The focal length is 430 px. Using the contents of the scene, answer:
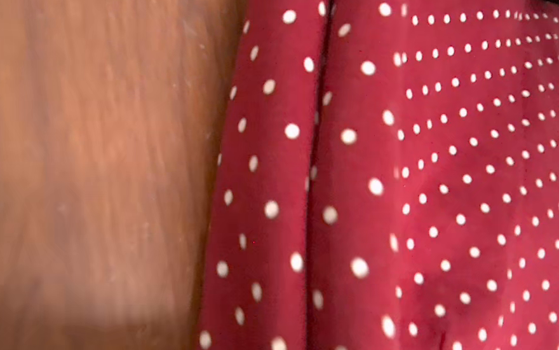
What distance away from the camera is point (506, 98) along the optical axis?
0.205m

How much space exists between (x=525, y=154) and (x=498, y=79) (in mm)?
36

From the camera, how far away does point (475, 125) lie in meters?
0.185

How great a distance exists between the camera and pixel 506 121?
0.202m

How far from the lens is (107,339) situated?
99 millimetres

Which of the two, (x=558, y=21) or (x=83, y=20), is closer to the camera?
(x=83, y=20)

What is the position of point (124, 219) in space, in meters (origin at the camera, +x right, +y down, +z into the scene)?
(-0.039, 0.011, 0.104)

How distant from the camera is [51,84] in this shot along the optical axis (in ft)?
0.312

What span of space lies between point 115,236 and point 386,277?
6.7 cm

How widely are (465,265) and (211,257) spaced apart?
10.0 centimetres

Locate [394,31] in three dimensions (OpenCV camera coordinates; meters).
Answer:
(0.031, -0.037, 0.122)

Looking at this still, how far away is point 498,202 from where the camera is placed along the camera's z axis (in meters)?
0.181

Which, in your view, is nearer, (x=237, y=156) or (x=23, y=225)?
(x=23, y=225)

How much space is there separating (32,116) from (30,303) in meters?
0.039

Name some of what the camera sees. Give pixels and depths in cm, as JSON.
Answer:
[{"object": "folded hem", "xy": [272, 193], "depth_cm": 10.5}]

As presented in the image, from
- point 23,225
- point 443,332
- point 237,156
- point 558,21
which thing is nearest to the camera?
point 23,225

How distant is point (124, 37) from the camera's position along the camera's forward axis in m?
0.107

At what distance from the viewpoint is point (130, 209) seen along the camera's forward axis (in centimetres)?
10.5
